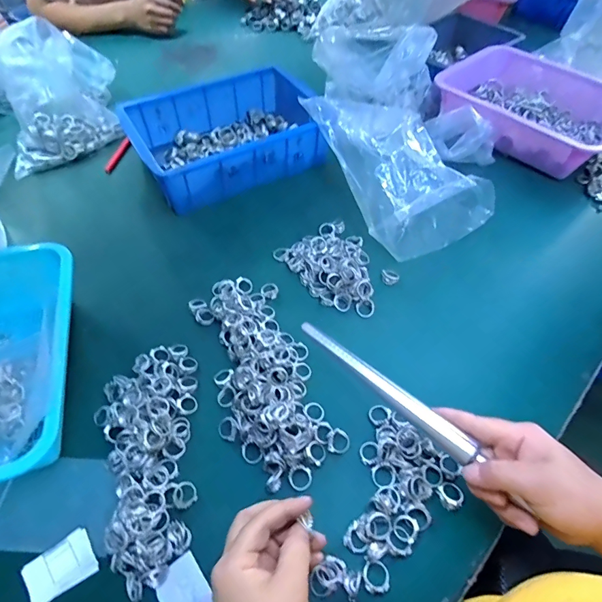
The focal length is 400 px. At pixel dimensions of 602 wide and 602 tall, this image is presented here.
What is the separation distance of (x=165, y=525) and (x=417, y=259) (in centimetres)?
42.8

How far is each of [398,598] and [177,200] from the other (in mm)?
534

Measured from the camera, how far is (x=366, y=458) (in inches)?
15.62

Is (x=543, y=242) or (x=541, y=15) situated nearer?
(x=543, y=242)

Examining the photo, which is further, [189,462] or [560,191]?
[560,191]

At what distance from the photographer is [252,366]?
436 millimetres

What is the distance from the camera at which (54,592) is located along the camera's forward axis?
0.336 metres

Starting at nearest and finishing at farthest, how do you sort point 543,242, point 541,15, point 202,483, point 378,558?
1. point 378,558
2. point 202,483
3. point 543,242
4. point 541,15

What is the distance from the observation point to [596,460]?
106.1 cm

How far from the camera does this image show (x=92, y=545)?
13.93 inches

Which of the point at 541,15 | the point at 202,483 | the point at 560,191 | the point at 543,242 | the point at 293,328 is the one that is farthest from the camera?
the point at 541,15

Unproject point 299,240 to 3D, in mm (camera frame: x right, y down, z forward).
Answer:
(-1, -87, 570)

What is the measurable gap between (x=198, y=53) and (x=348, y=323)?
0.829 meters

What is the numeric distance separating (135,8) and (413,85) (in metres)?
0.665

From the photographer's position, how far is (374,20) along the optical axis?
3.022 feet

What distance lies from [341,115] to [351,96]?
0.172 m

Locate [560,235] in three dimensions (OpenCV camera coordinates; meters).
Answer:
(0.376, -0.095, 0.578)

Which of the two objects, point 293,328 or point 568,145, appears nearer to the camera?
point 293,328

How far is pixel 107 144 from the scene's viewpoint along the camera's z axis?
706 mm

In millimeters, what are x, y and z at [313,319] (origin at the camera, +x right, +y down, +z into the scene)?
(16, 23, 499)

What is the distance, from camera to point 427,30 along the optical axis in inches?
27.79

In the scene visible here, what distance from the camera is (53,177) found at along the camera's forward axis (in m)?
0.663

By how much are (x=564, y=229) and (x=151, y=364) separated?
0.599 m
